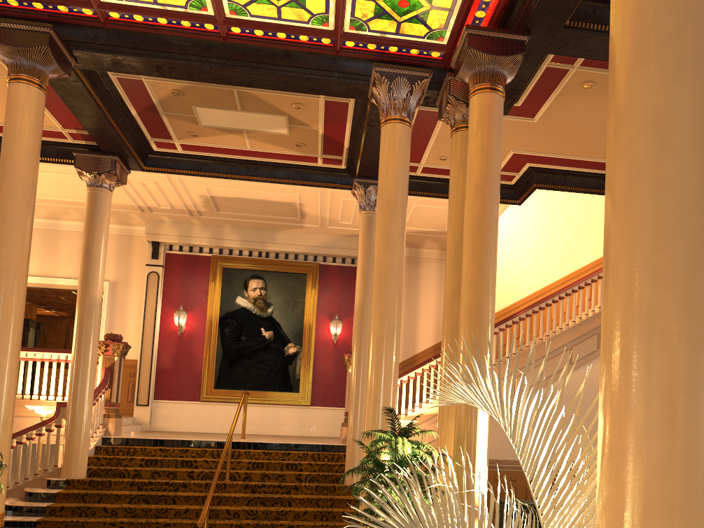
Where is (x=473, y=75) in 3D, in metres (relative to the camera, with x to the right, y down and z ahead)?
(1.22, -1.89, 6.56)

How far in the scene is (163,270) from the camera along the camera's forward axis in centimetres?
1482

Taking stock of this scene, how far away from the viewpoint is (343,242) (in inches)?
585

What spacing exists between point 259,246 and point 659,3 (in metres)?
13.8

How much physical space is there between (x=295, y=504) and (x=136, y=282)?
8125 mm

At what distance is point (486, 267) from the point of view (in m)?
5.99

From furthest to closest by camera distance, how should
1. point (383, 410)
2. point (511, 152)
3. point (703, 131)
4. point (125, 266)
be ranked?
point (125, 266) → point (511, 152) → point (383, 410) → point (703, 131)

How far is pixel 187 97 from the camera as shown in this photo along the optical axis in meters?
8.89

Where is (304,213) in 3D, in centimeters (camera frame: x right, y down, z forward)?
(-103, -104, 1353)

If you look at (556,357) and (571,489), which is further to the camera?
(556,357)

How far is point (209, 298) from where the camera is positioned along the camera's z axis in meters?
14.7

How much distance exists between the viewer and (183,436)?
37.0 feet

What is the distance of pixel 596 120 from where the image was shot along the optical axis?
8.59m

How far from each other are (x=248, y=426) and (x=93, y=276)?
5761 millimetres

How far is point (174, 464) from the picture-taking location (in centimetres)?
962

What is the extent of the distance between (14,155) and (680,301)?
7.14m

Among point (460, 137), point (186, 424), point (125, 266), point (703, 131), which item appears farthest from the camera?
point (125, 266)

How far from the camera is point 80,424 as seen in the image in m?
9.21

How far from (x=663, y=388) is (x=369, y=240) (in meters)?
9.19

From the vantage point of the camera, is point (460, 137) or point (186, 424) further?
point (186, 424)

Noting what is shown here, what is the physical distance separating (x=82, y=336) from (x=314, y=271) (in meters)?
6.38

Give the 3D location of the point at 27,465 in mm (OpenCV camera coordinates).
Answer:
(-4816, 3012, 9117)

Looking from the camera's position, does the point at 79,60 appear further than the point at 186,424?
No
